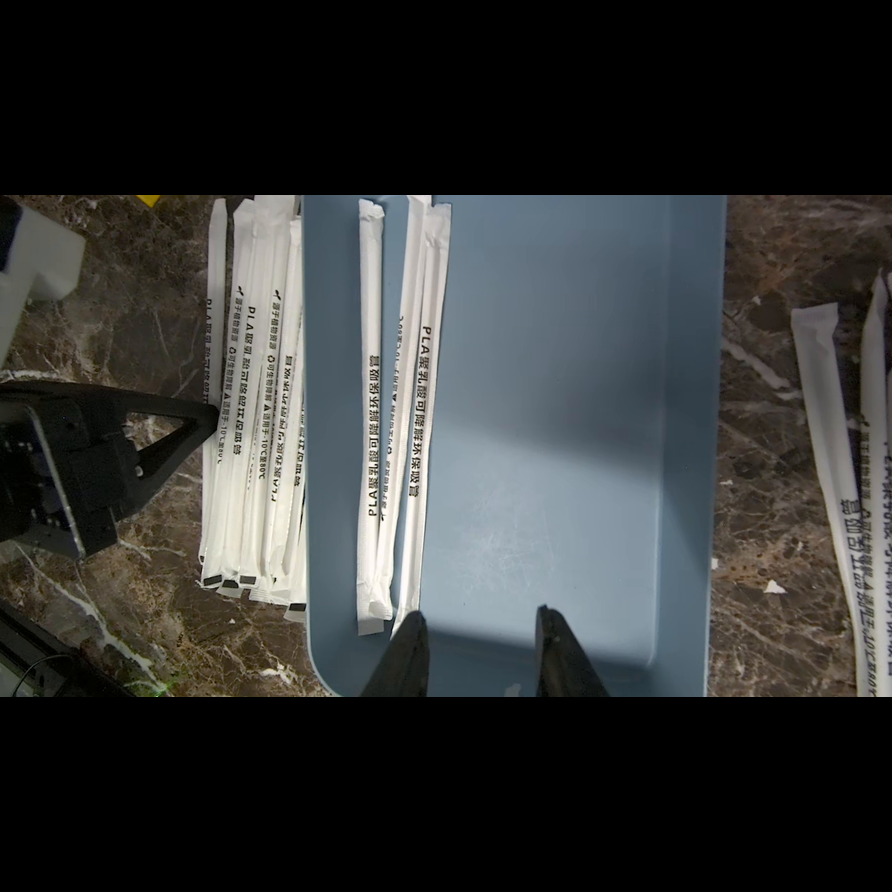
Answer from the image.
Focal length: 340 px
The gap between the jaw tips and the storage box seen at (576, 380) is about 12 centimeters.
